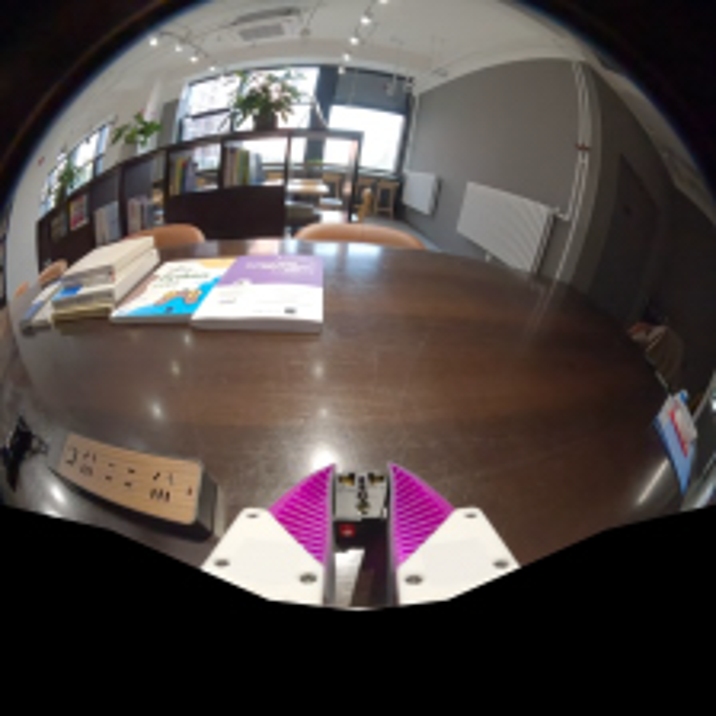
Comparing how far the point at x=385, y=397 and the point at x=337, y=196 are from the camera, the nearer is the point at x=385, y=397.
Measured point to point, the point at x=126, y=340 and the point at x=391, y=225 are 489.2 cm apart.
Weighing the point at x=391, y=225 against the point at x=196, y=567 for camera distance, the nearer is the point at x=196, y=567.
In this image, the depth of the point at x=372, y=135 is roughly 432.5 cm.
